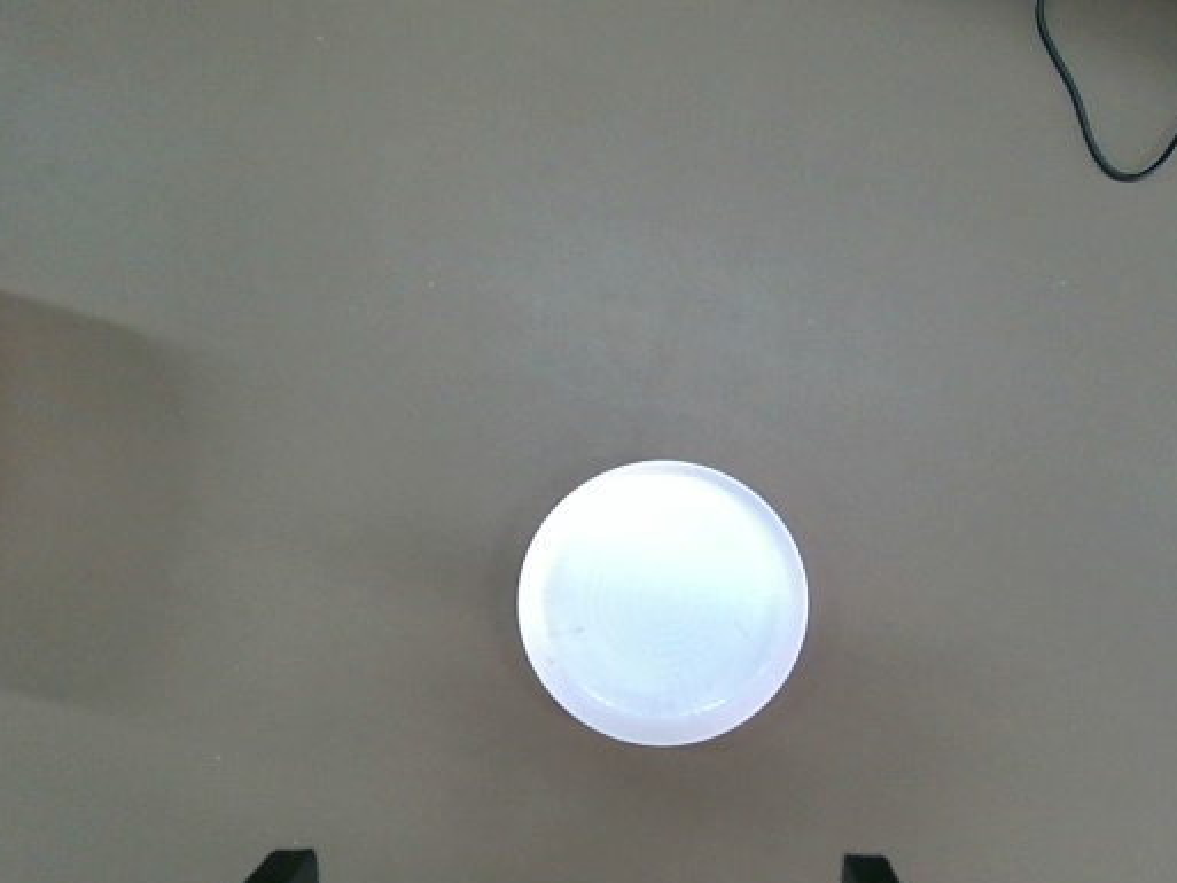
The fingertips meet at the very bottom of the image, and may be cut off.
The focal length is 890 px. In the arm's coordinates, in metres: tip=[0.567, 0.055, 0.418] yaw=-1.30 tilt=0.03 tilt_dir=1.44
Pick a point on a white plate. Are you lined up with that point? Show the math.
White plate: at (666, 602)
Spot straight below the gripper: (641, 579)
Offset right in the image ≈ 0.016 m
Offset up in the image ≈ -0.016 m
Image right, in the arm's axes = (cos(yaw), sin(yaw)) = (cos(-1.30), sin(-1.30)) = (0.267, -0.964)
Image up, in the arm's axes = (-sin(yaw), cos(yaw)) = (0.964, 0.267)
Move = offset right × image right + offset up × image up = 0.016 × (0.267, -0.964) + (-0.016) × (0.964, 0.267) = (-0.011, -0.020) m
Target = tip + move = (0.567, 0.055) + (-0.011, -0.020) = (0.556, 0.035) m
Distance to move = √((-0.011)² + (-0.020)²) = 0.023 m
Lined up (within 0.02 m)? 0.023 ≥ 0.02, so no
